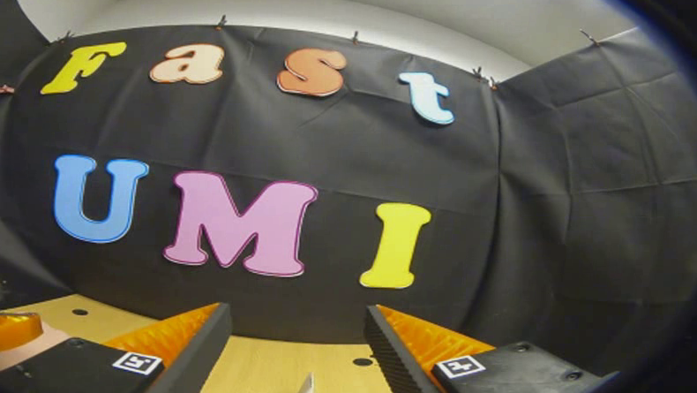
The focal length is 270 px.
Q1. From the camera, how far is pixel 441,318? No need to be exact. Write numbers in words.
A1. Seventy-seven centimetres.

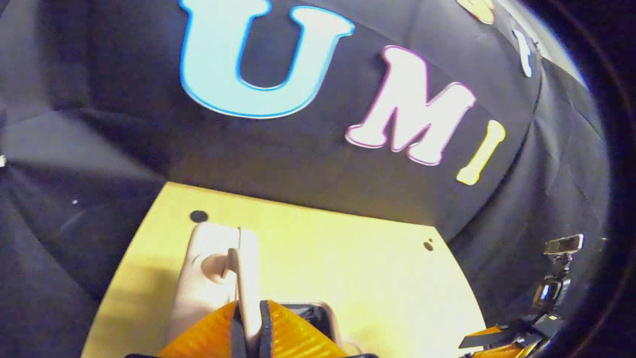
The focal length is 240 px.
Q2. From the camera, how far is pixel 274,151? No need to be exact. Write numbers in words.
A2. Fifty-eight centimetres.

